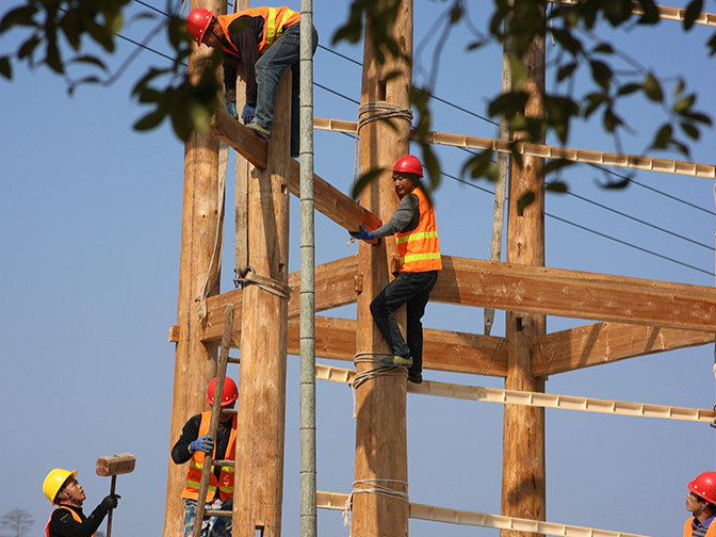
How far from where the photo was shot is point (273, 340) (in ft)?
53.3

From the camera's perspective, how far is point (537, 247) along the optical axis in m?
25.6

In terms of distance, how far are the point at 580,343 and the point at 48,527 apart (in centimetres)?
812

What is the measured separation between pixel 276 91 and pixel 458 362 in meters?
9.08

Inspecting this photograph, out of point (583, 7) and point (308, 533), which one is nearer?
point (583, 7)

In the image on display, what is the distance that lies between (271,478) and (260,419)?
404 mm

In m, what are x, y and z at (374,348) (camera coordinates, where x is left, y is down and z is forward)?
(-0.13, 0.63, 18.91)

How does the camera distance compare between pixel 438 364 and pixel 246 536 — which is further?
pixel 438 364

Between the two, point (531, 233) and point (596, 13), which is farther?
point (531, 233)

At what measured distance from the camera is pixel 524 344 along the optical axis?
2533 cm

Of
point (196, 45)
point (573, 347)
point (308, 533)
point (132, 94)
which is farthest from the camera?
point (573, 347)

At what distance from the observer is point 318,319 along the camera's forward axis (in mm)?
24723

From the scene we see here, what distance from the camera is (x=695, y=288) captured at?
2116 cm

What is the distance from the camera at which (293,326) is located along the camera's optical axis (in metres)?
24.3

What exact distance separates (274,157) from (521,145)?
602 cm

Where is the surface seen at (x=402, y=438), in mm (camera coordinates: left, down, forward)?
(-344, 1321, 18795)

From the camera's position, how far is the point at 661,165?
850 inches

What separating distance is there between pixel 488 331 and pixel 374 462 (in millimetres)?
7673

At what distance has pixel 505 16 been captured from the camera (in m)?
8.09

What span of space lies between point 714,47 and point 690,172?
14463mm

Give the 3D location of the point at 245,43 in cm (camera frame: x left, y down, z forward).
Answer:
(80, -160, 1715)

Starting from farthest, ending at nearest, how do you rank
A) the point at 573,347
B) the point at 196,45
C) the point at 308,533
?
1. the point at 573,347
2. the point at 196,45
3. the point at 308,533

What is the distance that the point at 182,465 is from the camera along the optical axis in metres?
22.4
